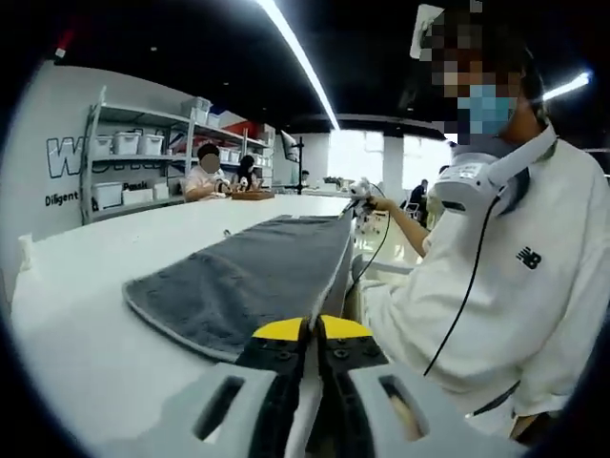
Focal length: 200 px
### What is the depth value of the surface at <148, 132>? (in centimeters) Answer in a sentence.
The camera depth at the surface at <148, 132> is 204 centimetres.

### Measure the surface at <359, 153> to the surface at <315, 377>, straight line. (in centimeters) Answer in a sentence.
The surface at <315, 377> lies at a distance from the surface at <359, 153> of about 655 centimetres.

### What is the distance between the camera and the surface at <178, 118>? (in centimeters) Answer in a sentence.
The camera sees the surface at <178, 118> at a depth of 202 centimetres.

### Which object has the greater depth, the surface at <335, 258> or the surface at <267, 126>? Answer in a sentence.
When the surface at <335, 258> and the surface at <267, 126> are compared by camera distance, the farther is the surface at <267, 126>.

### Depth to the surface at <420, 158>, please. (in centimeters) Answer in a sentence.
The z-distance from the camera to the surface at <420, 158> is 549 centimetres.

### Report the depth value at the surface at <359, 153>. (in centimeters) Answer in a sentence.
The range from the camera to the surface at <359, 153> is 595 centimetres.

